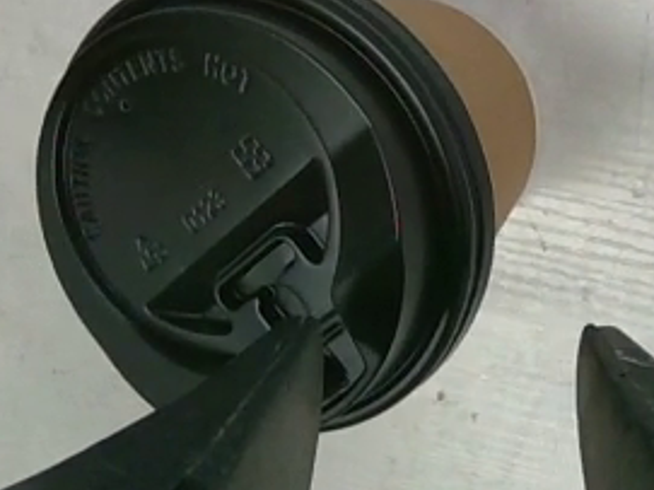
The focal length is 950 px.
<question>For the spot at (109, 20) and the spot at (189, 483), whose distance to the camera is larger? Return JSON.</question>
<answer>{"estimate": "spot at (109, 20)"}</answer>
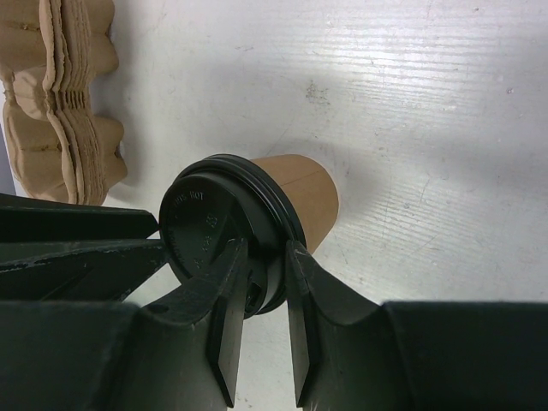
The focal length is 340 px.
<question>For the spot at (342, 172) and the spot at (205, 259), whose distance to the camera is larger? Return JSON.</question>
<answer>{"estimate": "spot at (342, 172)"}</answer>
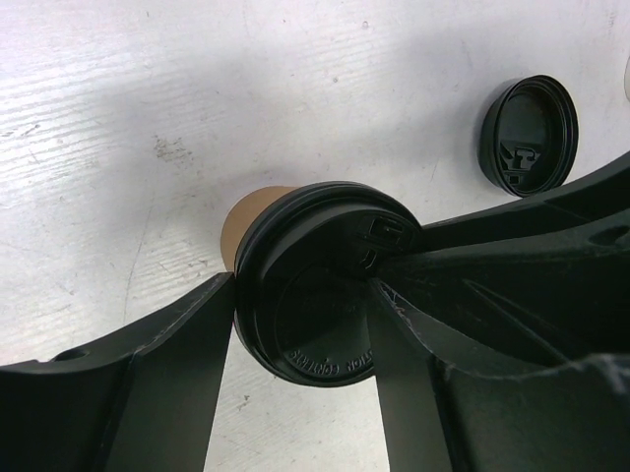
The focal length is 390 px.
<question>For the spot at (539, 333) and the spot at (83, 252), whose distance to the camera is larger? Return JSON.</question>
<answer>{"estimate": "spot at (83, 252)"}</answer>
